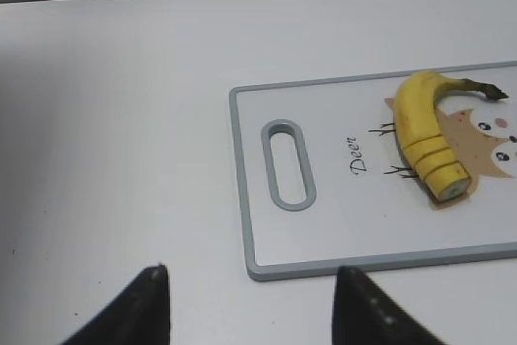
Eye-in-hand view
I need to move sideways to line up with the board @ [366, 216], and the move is 10.2 cm right.
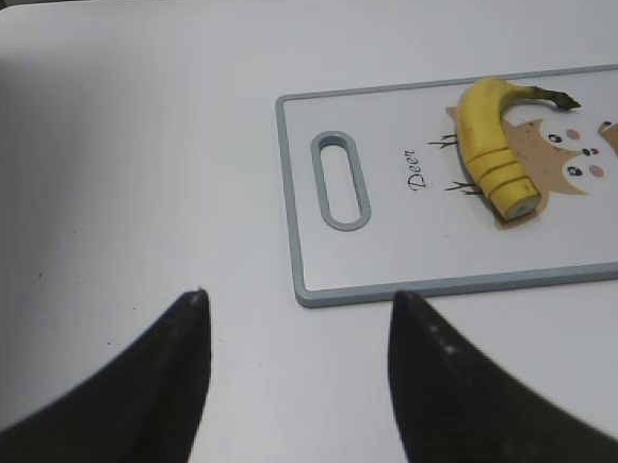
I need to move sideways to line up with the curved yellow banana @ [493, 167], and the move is 15.6 cm right.
